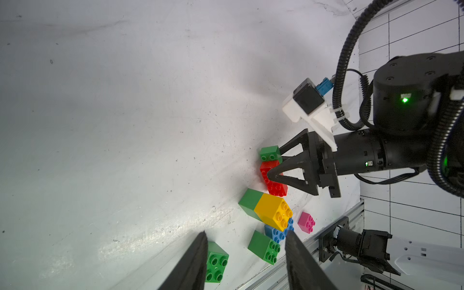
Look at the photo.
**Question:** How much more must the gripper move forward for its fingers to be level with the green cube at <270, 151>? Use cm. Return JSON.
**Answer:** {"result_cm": 18.9}

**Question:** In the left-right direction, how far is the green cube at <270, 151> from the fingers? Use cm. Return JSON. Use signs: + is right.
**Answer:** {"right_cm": 5.3}

